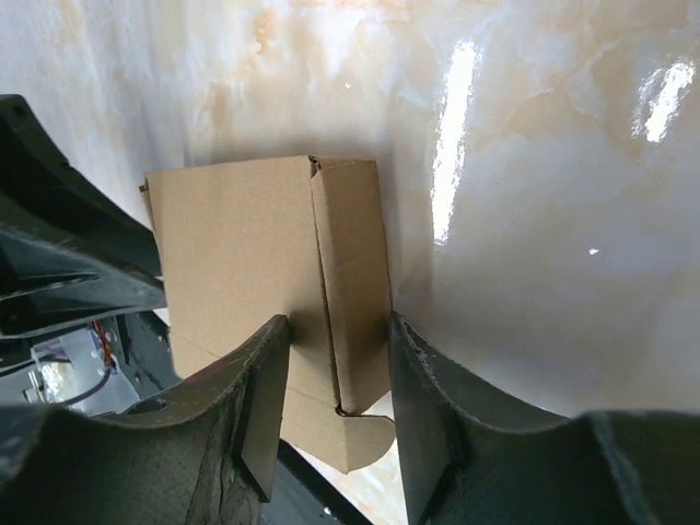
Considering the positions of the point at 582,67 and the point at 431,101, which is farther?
the point at 431,101

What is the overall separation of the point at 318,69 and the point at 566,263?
9.9 cm

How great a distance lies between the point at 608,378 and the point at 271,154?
0.459 feet

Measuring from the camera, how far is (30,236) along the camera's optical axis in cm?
19.0

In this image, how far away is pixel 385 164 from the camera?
13.5cm

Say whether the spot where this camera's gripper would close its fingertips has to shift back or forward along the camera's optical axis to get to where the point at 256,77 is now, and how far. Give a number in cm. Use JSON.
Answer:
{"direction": "forward", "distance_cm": 1.9}

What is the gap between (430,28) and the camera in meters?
0.111

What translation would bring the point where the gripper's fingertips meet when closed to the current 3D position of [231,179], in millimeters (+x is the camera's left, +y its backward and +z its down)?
(40, -8, -52)

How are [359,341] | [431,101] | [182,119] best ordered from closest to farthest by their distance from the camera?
[431,101] < [359,341] < [182,119]

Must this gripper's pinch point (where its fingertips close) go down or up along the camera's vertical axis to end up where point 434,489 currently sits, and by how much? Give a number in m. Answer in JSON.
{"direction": "down", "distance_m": 0.019}

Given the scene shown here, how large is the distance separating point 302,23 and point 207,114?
0.079m

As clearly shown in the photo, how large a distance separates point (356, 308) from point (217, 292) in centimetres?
7.5

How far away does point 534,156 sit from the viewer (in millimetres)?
103

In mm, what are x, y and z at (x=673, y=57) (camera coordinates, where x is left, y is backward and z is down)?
(-61, -80, -39)

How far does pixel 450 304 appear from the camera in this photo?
134 millimetres

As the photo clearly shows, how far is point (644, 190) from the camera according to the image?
8.9 centimetres

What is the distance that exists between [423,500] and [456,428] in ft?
0.099

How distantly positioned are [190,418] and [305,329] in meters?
0.083

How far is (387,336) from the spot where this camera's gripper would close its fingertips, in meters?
0.017

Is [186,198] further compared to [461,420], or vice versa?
[186,198]

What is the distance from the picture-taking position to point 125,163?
0.297 metres

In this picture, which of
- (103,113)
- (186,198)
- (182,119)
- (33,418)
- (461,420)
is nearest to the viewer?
(33,418)

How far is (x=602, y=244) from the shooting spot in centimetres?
9.8

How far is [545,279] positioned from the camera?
4.33 inches

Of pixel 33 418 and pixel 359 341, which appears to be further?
pixel 359 341

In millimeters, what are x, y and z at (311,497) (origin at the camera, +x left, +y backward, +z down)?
(22, -242, 131)

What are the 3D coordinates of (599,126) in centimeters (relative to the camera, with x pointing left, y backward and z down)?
(-5.4, -9.1, -3.0)
